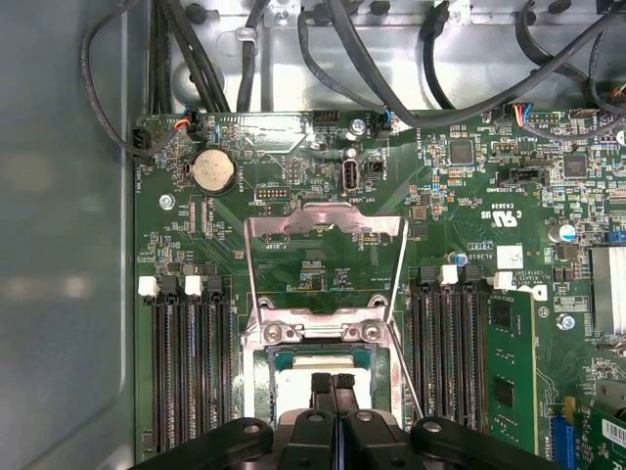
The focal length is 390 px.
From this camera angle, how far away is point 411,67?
20.8cm

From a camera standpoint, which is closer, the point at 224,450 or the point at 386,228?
the point at 224,450

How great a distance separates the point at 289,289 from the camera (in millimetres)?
189

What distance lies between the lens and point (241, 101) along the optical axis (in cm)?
20.6

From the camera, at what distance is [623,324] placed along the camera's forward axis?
17.9 cm

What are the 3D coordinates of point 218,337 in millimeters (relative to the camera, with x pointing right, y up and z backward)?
(-44, -47, -185)

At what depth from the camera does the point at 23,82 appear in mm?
117

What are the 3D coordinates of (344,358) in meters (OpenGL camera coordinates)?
(0.016, -0.055, -0.180)

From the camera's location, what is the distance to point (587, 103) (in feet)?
0.661

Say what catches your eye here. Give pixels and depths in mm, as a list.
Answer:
- grey sheet-metal case wall (59,284): 134 mm

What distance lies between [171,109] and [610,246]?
0.768 feet

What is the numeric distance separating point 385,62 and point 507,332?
149 mm

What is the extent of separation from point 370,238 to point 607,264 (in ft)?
0.370

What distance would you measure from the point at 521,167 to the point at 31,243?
209mm

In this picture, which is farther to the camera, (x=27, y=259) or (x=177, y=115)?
(x=177, y=115)

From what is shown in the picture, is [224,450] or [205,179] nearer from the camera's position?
[224,450]

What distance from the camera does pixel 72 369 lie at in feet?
0.464

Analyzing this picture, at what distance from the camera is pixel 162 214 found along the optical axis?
7.46 inches
